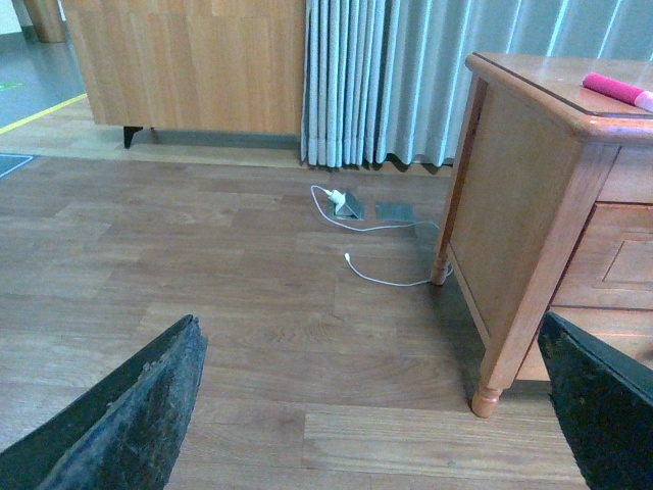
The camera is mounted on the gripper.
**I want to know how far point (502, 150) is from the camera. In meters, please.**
0.624

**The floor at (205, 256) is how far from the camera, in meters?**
1.077

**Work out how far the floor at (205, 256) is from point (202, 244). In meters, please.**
0.060

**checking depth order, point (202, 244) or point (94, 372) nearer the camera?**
point (94, 372)

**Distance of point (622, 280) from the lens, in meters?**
0.512

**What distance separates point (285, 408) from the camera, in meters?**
0.702

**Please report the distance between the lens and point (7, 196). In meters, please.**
1.305

